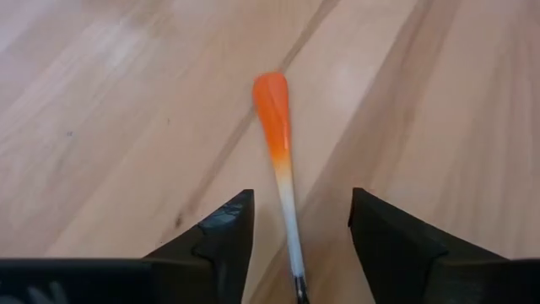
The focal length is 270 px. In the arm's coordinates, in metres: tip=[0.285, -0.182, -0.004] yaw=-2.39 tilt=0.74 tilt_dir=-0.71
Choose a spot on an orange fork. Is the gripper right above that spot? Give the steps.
Orange fork: pixel (278, 160)
Going straight down, the gripper lands at: (297, 206)
Error right in the image ≈ -0.008 m
Error up in the image ≈ 0.021 m
Image right, in the arm's axes = (cos(yaw), sin(yaw)) = (cos(-2.39), sin(-2.39)) = (-0.731, -0.683)
Image up, in the arm's axes = (-sin(yaw), cos(yaw)) = (0.683, -0.731)
Move = error right × image right + error up × image up = -0.008 × (-0.731, -0.683) + 0.021 × (0.683, -0.731) = (0.020, -0.010) m
Goal = tip + move = (0.285, -0.182) + (0.020, -0.010) = (0.305, -0.192) m
Distance to move = √(0.020² + (-0.010)²) = 0.022 m
Lined up (within 0.02 m)? 0.022 ≥ 0.02, so no
